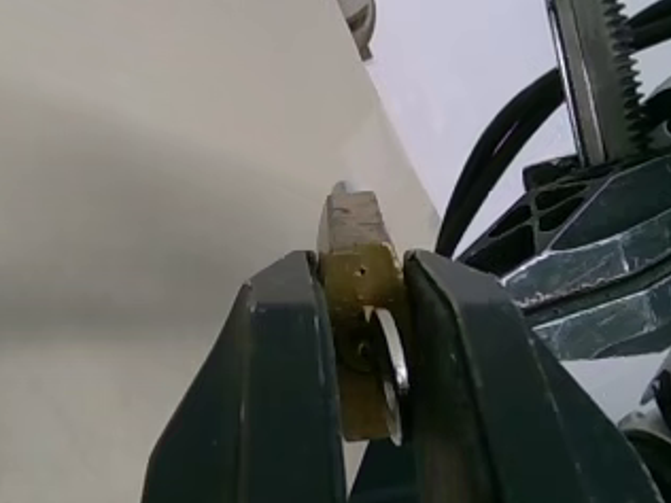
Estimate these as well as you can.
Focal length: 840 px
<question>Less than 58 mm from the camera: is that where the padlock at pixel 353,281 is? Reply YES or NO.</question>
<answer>NO.</answer>
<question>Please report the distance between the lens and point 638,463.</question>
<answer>~67 mm.</answer>
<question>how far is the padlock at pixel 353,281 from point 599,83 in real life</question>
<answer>~87 mm.</answer>
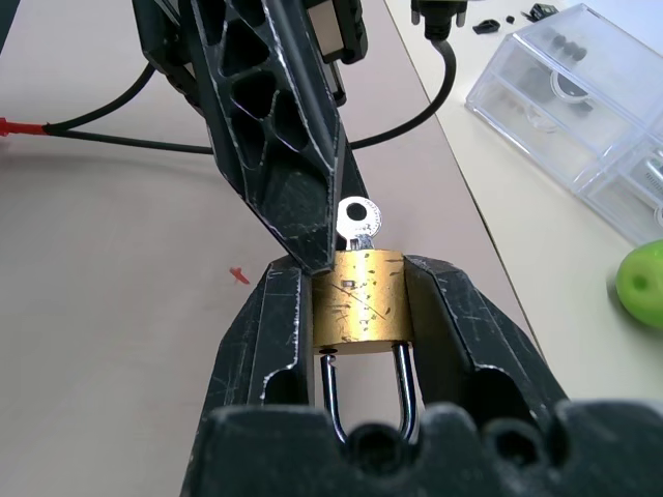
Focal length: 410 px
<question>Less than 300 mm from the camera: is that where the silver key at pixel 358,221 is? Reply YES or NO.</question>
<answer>YES.</answer>
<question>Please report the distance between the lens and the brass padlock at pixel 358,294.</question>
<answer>~93 mm.</answer>
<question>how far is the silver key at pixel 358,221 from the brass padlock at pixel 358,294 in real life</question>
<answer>~23 mm.</answer>
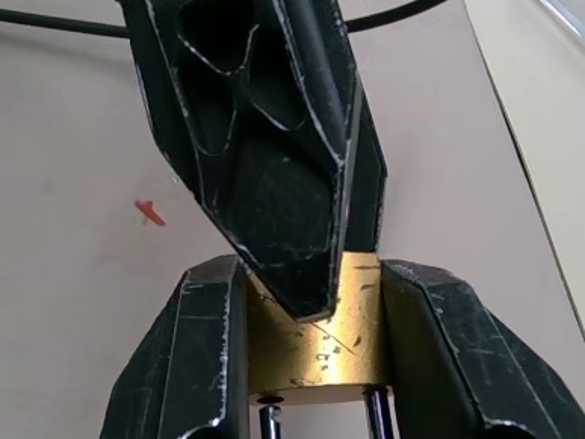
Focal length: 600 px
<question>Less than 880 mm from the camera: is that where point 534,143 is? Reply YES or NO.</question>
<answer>YES.</answer>
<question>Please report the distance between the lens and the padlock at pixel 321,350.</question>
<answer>~91 mm.</answer>
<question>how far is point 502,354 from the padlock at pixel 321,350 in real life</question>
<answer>~29 mm.</answer>
